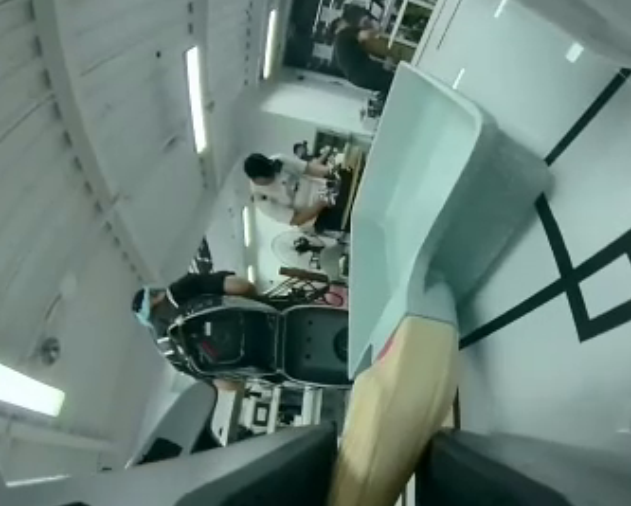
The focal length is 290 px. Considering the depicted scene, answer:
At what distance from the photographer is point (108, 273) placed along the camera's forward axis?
2.886m

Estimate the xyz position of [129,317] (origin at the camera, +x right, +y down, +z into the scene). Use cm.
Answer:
(-234.1, 74.1, 335.8)

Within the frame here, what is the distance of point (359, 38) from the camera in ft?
10.091

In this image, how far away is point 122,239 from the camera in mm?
2944

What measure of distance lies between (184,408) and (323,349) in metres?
1.104

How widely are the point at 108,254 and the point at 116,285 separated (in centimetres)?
39.0

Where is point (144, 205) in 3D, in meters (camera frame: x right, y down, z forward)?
(-2.065, -0.592, 3.368)

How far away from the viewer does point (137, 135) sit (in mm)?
2900

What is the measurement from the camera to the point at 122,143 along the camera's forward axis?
8.841 ft

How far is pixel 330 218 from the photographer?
238.1cm

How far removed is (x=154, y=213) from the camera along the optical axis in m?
3.601

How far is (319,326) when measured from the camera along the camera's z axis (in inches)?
49.89

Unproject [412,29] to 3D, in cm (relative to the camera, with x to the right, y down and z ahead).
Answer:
(107.8, -287.1, 306.8)

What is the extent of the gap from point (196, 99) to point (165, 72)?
0.525m

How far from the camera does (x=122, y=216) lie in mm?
2687
